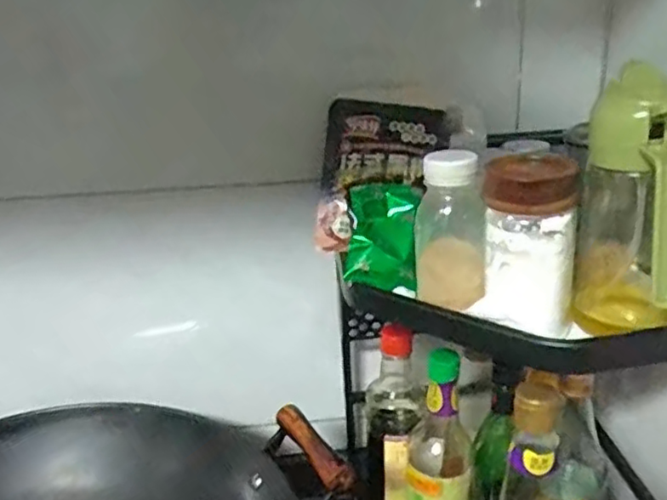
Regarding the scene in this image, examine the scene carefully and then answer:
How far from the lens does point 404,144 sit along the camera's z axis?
0.609m

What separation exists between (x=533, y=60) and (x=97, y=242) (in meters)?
0.544

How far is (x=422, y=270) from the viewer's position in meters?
0.518

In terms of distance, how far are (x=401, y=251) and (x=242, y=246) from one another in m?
0.299

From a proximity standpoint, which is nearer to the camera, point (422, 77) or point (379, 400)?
point (422, 77)

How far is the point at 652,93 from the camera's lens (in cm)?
41.1

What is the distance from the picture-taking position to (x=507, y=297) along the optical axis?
0.460m

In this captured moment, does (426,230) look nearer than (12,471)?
Yes

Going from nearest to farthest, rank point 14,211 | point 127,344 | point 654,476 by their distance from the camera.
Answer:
point 654,476 < point 14,211 < point 127,344

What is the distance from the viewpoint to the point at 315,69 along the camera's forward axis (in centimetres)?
71.7

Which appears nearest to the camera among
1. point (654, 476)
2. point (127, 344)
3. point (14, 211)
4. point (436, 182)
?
point (436, 182)

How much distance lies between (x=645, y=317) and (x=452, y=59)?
1.018 ft

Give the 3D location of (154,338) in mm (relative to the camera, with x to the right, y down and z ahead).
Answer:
(-270, 133, 969)

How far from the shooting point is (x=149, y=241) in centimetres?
79.0

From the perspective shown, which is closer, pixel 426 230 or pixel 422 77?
pixel 426 230

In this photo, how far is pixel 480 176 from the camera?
0.463m

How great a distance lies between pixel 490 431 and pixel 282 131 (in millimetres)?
399

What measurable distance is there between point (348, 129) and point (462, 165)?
0.158 meters

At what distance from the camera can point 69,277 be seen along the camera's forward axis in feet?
2.796

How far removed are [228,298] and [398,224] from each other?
1.432ft

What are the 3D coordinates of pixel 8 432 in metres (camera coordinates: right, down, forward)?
(-0.342, 0.192, 0.676)

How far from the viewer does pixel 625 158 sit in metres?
0.422

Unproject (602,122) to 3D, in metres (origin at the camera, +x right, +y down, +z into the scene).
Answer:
(0.180, -0.086, 0.427)
